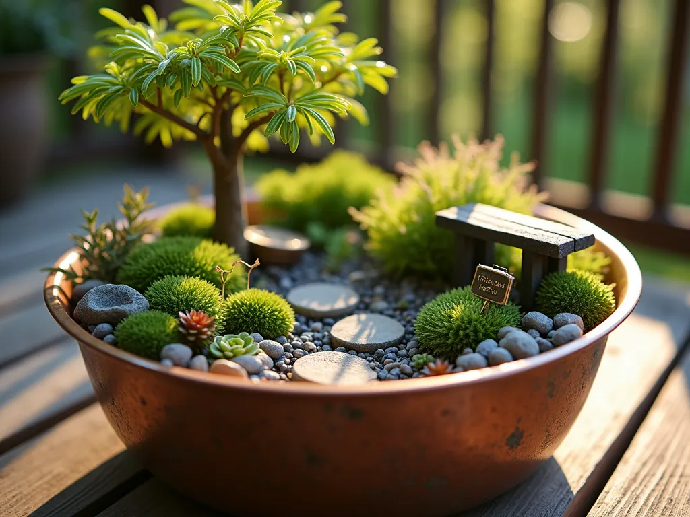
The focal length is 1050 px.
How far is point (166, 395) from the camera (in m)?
0.565
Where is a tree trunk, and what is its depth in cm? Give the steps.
Position in the image: (229, 197)
Edge pixels: (226, 147), (242, 259)
Size in the image = sqrt((242 - 226)^2 + (259 - 147)^2) = 113 px
Physical size: about 8.0 cm
Depth = focal length * physical size / size in the image = 1050 * 8.0 / 113 = 74.3 cm
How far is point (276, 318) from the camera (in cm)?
65.7
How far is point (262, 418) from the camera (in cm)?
54.8
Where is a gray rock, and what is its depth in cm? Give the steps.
Position in the image: (110, 305)
Edge pixels: (75, 310), (147, 299)
Size in the image = sqrt((147 - 75)^2 + (310 - 299)^2) = 73 px
Physical size: about 4.5 cm
Depth = focal length * physical size / size in the image = 1050 * 4.5 / 73 = 64.7 cm
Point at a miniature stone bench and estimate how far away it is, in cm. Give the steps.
Position in the image: (515, 234)
Edge pixels: (436, 223), (591, 246)
Size in the image = sqrt((591 - 436)^2 + (246 - 223)^2) = 157 px
Physical size: about 10.0 cm
Depth = focal length * physical size / size in the image = 1050 * 10.0 / 157 = 66.9 cm
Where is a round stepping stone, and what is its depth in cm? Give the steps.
Position in the image: (333, 369)
Edge pixels: (292, 367), (375, 372)
Size in the image = sqrt((375 - 292)^2 + (372 - 367)^2) = 83 px
Physical size: about 4.9 cm
Depth = focal length * physical size / size in the image = 1050 * 4.9 / 83 = 62.0 cm
